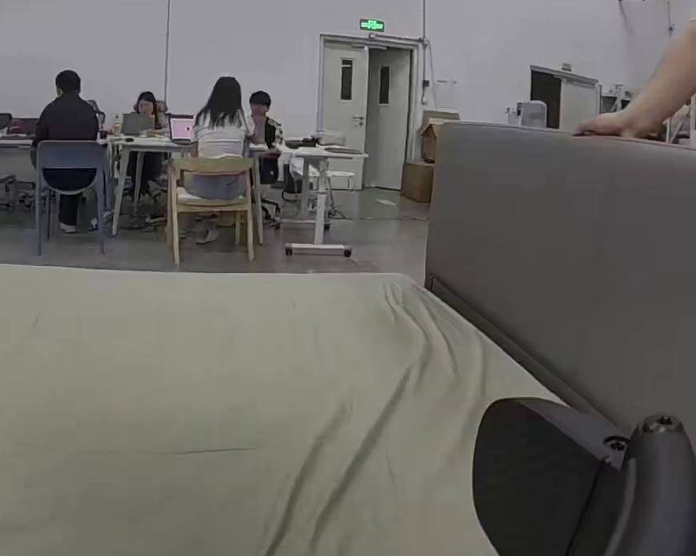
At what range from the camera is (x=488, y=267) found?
3.907 feet

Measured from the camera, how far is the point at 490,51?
21.737ft

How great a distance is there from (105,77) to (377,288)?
5.258 m

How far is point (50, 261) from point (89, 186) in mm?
589

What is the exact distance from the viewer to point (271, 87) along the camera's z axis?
564.9 centimetres

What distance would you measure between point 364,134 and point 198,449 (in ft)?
20.527

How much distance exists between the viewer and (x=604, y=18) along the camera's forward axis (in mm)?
7349

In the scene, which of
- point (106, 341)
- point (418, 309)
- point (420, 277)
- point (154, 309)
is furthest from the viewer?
point (420, 277)

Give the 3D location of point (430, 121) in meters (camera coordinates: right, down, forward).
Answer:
(1.224, -2.121, 6.207)

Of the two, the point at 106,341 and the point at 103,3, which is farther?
the point at 103,3

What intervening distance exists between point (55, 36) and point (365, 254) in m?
4.784

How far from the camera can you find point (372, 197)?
6.328 metres

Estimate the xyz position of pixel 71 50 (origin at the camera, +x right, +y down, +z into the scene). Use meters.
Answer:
(-3.422, -2.861, 4.546)

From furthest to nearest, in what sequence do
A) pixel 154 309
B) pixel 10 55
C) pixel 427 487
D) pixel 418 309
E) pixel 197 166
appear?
pixel 10 55 → pixel 197 166 → pixel 418 309 → pixel 154 309 → pixel 427 487

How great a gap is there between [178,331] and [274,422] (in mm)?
387

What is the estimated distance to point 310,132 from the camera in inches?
237.92

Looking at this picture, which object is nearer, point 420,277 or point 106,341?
point 106,341

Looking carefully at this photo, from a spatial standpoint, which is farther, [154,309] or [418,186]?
[418,186]

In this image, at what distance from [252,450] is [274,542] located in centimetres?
18.4

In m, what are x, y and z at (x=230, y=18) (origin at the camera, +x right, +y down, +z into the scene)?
(-1.399, -3.341, 5.143)

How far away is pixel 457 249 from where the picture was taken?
1332mm

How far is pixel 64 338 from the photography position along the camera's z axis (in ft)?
2.891

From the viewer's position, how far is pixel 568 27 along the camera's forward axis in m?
7.066
